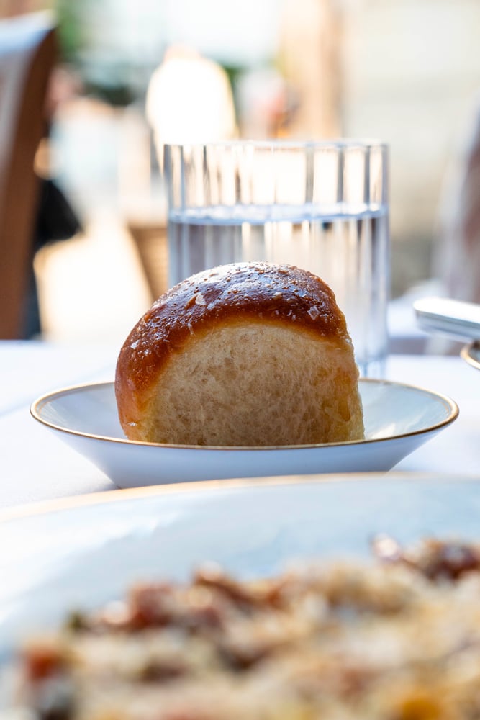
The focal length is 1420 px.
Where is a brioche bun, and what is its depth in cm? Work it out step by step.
Pixel: (240, 363)
Endpoints: (117, 372), (352, 355)
Apparent size = √((352 - 117)² + (372 - 355)²) = 236 px
Physical size ≈ 7.7 cm
Distance from the camera = focal length · physical size / apparent size = 1420 · 7.7 / 236 = 46.3 cm
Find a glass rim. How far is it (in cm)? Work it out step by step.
Pixel: (288, 144)
Endpoints: (162, 144), (387, 144)
Apparent size = 387 - 162 = 225 px
Physical size ≈ 9.4 cm
Distance from the camera = focal length · physical size / apparent size = 1420 · 9.4 / 225 = 59.3 cm
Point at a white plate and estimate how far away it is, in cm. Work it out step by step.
Pixel: (195, 463)
Endpoints: (34, 417), (457, 414)
Apparent size = √((457 - 34)² + (417 - 414)²) = 423 px
Physical size ≈ 12.9 cm
Distance from the camera = focal length · physical size / apparent size = 1420 · 12.9 / 423 = 43.3 cm
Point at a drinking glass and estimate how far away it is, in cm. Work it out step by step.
Pixel: (291, 219)
Endpoints: (163, 159), (388, 267)
Apparent size = √((388 - 163)² + (267 - 159)²) = 250 px
Physical size ≈ 10.5 cm
Distance from the camera = focal length · physical size / apparent size = 1420 · 10.5 / 250 = 59.6 cm
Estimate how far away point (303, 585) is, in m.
0.316
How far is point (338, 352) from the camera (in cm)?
46.5
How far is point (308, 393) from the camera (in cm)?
46.2
